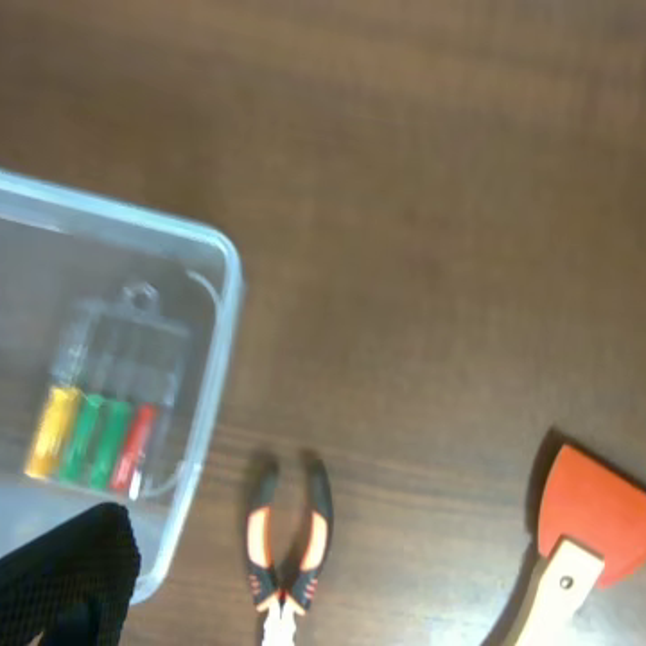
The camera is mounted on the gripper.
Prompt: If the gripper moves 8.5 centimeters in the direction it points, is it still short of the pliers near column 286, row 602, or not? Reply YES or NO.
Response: YES

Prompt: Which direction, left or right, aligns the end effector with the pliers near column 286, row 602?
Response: Left, I think.

